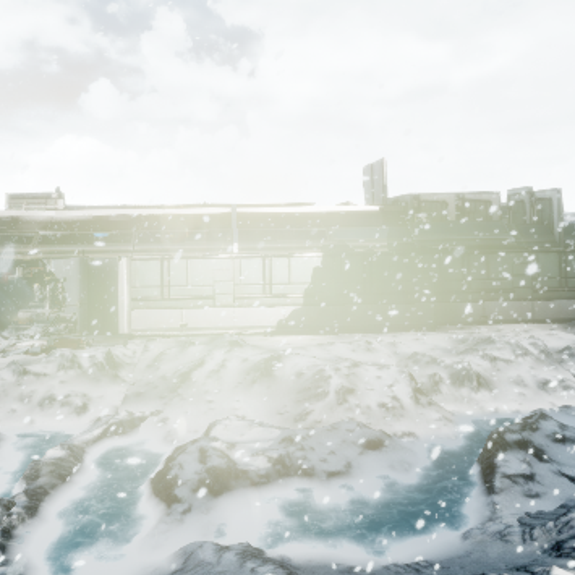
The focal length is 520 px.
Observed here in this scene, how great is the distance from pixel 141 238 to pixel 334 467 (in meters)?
19.3

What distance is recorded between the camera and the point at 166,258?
18.0 m

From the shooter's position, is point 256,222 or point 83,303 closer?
point 83,303

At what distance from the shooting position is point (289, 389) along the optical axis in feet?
46.3

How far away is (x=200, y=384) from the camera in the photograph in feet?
46.8

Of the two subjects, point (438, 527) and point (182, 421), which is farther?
point (182, 421)

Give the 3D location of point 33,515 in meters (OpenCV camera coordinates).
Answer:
(-4.23, 3.71, 8.84)

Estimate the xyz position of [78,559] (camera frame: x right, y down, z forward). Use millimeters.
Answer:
(-3180, 4030, 8196)

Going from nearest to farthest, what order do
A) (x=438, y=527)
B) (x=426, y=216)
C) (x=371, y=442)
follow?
1. (x=438, y=527)
2. (x=371, y=442)
3. (x=426, y=216)

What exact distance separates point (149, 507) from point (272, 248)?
10.9m

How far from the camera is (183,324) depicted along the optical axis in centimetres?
1834

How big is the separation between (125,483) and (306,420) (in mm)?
4343

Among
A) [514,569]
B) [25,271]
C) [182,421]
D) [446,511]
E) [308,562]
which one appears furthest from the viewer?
[25,271]

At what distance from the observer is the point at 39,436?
498 inches

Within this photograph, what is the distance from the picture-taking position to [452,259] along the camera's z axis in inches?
757

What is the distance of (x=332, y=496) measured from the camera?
32.7 feet

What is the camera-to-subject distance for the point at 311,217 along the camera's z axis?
828 inches

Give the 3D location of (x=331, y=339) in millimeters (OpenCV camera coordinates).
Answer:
(1427, 1672, 18389)

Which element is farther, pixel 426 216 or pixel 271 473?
pixel 426 216

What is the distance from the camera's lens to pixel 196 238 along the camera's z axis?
2639 cm

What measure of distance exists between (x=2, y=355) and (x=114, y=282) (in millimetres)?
4149

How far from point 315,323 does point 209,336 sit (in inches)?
148

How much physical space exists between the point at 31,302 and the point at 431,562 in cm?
2358
